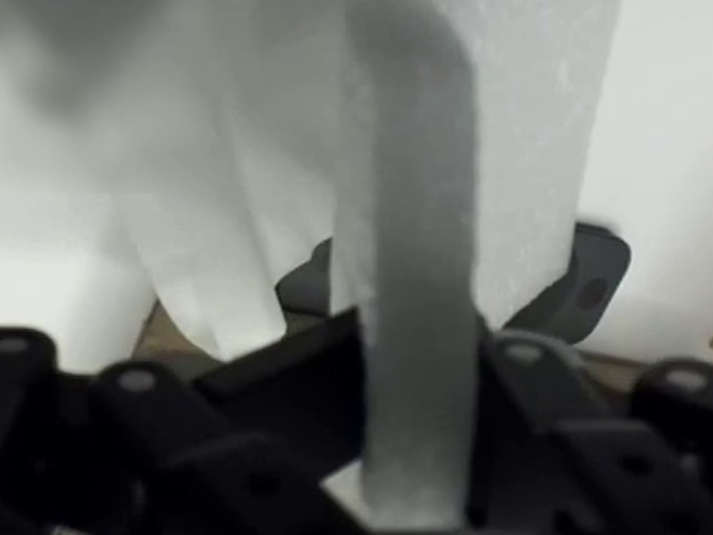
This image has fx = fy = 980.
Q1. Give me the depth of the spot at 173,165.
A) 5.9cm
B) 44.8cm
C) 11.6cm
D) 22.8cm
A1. D) 22.8cm

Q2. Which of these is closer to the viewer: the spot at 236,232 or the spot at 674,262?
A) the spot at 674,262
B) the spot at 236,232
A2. B) the spot at 236,232

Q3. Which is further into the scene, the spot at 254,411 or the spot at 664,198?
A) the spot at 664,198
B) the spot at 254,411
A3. A) the spot at 664,198

